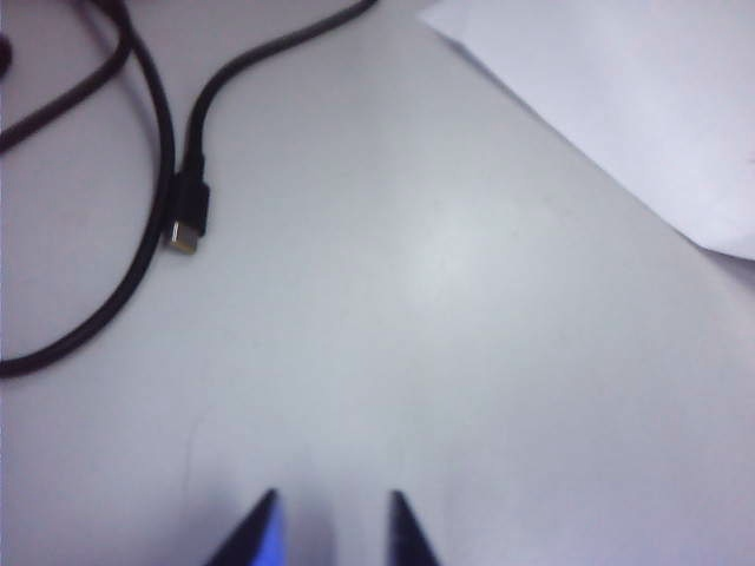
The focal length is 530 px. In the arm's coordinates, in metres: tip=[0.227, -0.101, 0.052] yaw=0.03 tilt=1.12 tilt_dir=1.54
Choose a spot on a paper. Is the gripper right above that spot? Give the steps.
Paper: at (645, 83)
Spot straight below the gripper: (325, 534)
Error right in the image ~ 0.123 m
Error up in the image ~ 0.183 m
Image right, in the arm's axes = (cos(yaw), sin(yaw)) = (cos(0.03), sin(0.03)) = (1.000, 0.030)
Image up, in the arm's axes = (-sin(yaw), cos(yaw)) = (-0.030, 1.000)
Move = error right * image right + error up * image up = 0.123 * (1.000, 0.030) + 0.183 * (-0.030, 1.000) = (0.118, 0.187) m
Goal = tip + move = (0.227, -0.101) + (0.118, 0.187) = (0.345, 0.086) m
Length of the move = sqrt(0.118**2 + 0.187**2) = 0.221 m
Lined up (within 0.02 m)? 0.221 >= 0.02, so no
